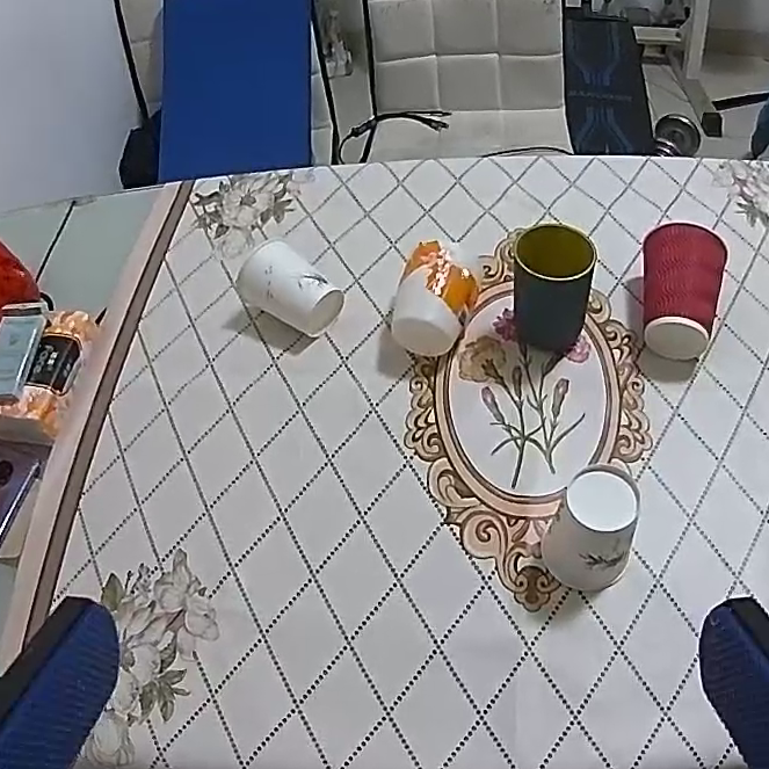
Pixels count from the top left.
Query: How wide does the dark green cup located at (551, 252) measure? (Unit: cm)
Result: 6.6
Query: Let's figure out how wide the orange-patterned cup located at (435, 294) is. (Unit: cm)
Result: 6.7
Query: real length of the dark green cup located at (551, 252)? (Unit: cm)
Result: 11.7
Query: how long is the orange-patterned cup located at (435, 294)
(Unit: cm)
Result: 10.4
Query: If I'm looking through this camera, how far away is the white cup located at (281, 283)? (Unit: cm)
Result: 66.8
